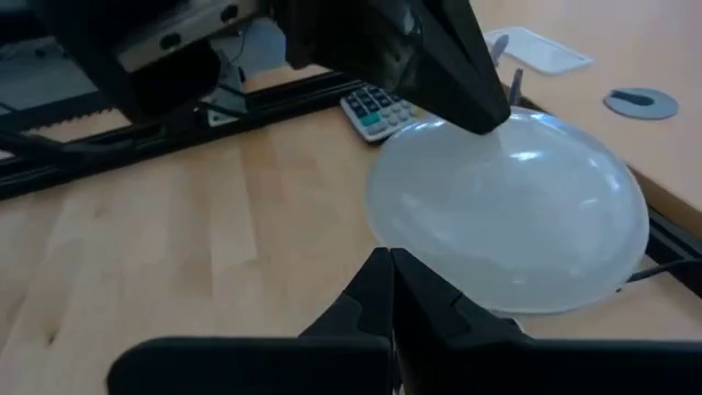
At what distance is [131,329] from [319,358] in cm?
32.6

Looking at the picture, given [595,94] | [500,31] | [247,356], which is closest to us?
[247,356]

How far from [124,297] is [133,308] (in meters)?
0.018

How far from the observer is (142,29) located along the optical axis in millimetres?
105

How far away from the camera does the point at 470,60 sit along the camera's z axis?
125 mm

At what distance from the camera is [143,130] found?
48.3cm

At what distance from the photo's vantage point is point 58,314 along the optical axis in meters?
0.309

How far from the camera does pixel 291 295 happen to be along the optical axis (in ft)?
0.971

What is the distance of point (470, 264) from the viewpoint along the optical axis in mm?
118

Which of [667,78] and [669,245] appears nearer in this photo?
[669,245]

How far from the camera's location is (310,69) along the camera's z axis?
1.890 ft

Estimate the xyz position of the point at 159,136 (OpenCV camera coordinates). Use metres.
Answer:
(-0.258, -0.082, 0.468)

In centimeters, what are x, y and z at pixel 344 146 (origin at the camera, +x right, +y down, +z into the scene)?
(-1.2, -6.4, 43.7)

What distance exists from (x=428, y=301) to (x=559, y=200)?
8.2 centimetres

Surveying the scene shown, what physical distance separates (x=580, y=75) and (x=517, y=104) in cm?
15.7

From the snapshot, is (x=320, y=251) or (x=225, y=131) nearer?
(x=320, y=251)

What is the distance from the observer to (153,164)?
0.459 m

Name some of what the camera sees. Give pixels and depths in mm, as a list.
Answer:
- globe (516, 148): 136 mm
- keypad (378, 106): 460 mm
